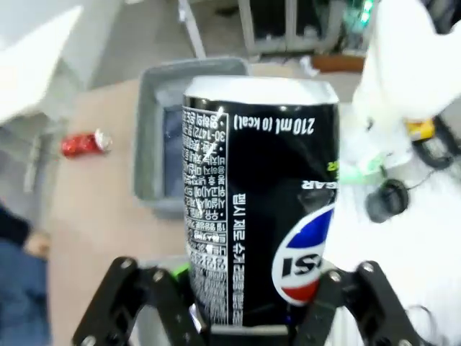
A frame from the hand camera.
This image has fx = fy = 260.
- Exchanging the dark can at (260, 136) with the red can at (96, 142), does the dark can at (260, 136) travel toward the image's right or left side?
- Left.
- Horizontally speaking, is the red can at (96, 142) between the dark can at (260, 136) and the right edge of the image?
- No.
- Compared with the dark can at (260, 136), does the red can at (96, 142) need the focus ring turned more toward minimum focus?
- No.
